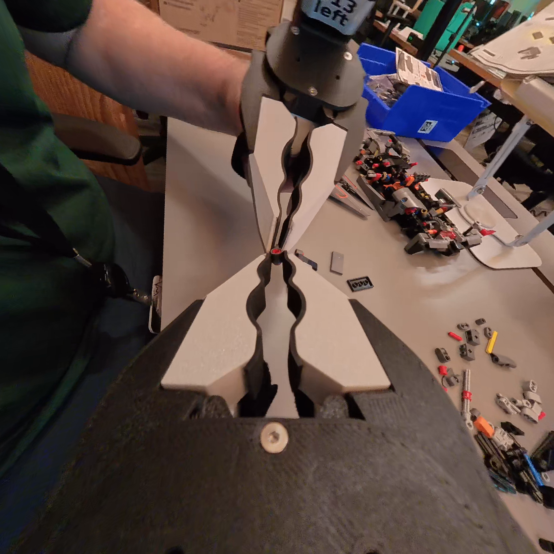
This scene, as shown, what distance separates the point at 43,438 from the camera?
0.650 feet

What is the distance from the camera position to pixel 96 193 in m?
0.218

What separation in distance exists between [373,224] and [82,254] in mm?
355

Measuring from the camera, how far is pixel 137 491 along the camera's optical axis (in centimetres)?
4.2

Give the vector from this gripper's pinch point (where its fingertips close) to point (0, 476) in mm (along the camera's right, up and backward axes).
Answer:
(-216, -170, -29)

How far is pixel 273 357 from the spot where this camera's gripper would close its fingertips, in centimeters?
10.4

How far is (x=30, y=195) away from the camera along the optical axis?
0.155 m

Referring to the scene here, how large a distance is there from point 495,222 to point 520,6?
6.039 meters

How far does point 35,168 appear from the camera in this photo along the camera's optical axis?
0.536 ft

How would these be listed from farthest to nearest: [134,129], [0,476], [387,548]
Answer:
[134,129]
[0,476]
[387,548]

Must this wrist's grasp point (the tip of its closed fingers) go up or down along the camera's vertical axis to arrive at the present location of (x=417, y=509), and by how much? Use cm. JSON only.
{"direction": "down", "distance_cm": 5.5}

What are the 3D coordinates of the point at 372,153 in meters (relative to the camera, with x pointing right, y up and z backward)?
(0.165, 0.213, -0.400)

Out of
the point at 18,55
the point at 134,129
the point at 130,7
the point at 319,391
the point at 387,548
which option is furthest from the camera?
the point at 134,129

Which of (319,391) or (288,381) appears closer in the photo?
(319,391)

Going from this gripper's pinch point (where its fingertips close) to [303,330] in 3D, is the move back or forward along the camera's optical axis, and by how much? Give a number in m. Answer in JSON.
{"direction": "back", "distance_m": 0.072}

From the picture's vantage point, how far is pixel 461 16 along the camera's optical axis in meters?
1.997

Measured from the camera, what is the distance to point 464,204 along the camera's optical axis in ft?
1.480

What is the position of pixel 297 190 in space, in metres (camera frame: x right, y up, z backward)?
(0.014, 0.058, -0.156)

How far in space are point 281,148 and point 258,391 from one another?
0.175 metres

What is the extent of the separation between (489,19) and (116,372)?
18.676 feet

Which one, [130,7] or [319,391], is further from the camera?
[130,7]

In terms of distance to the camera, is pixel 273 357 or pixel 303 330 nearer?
pixel 303 330

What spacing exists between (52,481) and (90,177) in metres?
0.269

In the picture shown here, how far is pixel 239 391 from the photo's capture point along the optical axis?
0.233 ft

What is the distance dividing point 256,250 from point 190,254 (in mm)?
73

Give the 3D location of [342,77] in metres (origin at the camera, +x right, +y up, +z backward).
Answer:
(0.046, 0.140, -0.164)

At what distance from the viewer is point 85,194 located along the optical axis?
0.662 ft
